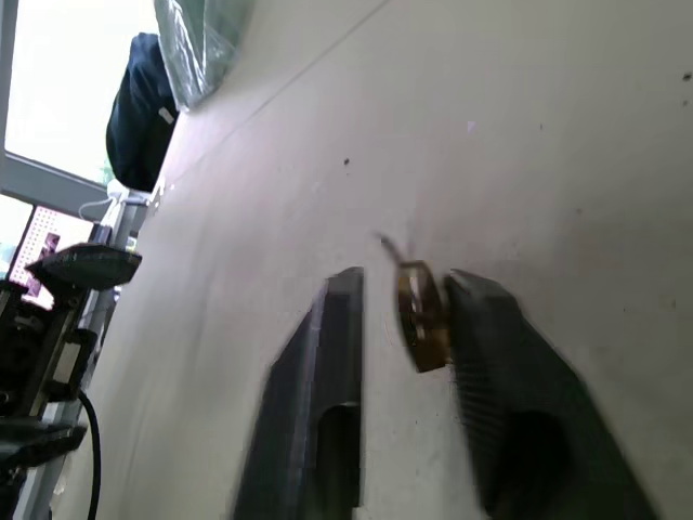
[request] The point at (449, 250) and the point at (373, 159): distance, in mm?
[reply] 64 mm
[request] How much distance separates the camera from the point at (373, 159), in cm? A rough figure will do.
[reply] 17 cm
